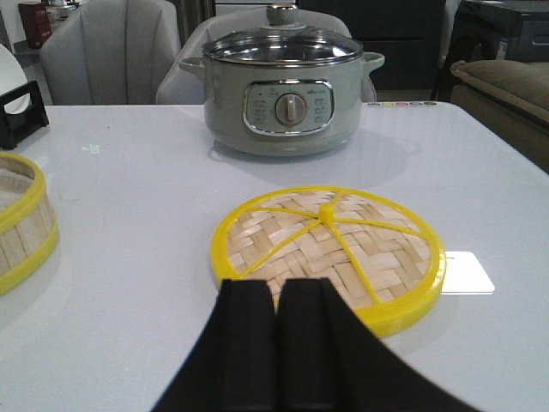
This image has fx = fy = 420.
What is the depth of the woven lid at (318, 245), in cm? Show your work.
Real size ≈ 21.5 cm
Opposite edges: (228, 215), (441, 286)
Size in the image = √((441 − 228)² + (286 − 215)²) = 225 px
Distance = focal length × real size ÷ size in the image = 420 × 21.5 ÷ 225 = 40.1 cm
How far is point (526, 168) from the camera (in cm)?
58.9
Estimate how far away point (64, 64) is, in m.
1.394
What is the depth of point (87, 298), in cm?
36.5
